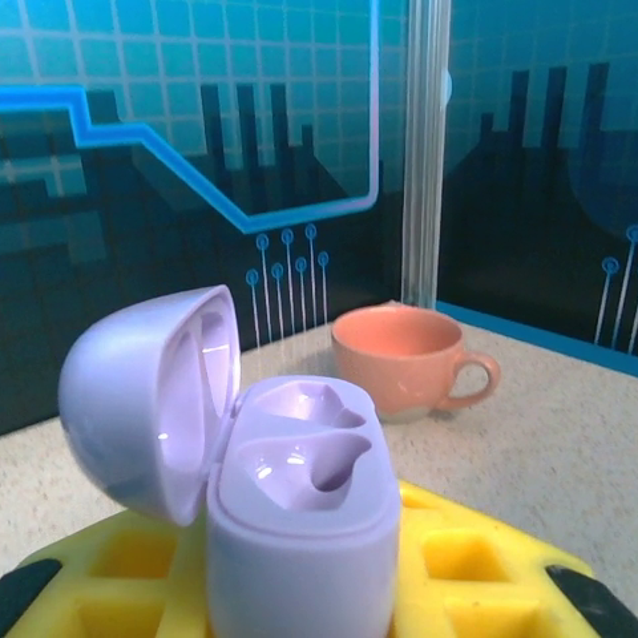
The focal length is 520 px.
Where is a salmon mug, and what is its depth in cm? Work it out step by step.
Location: (410, 368)
Endpoints: (338, 370), (464, 349)
Size in the image = √((464 - 338)² + (370 - 349)²) = 128 px
Real size ≈ 10.8 cm
Distance = focal length × real size / size in the image = 520 × 10.8 / 128 = 43.9 cm
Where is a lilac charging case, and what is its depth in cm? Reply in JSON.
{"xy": [286, 461], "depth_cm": 6.5}
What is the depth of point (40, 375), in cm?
48.8
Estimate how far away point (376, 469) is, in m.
0.061
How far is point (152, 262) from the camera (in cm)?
53.1
